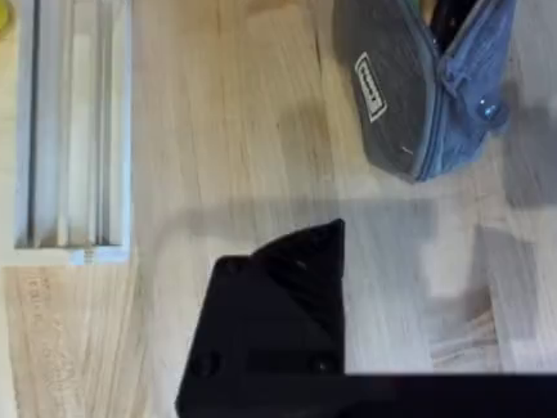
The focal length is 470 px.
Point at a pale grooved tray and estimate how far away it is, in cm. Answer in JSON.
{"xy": [68, 118], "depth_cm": 29.0}
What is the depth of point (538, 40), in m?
0.328
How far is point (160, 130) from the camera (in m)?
0.322
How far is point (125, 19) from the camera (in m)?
0.320
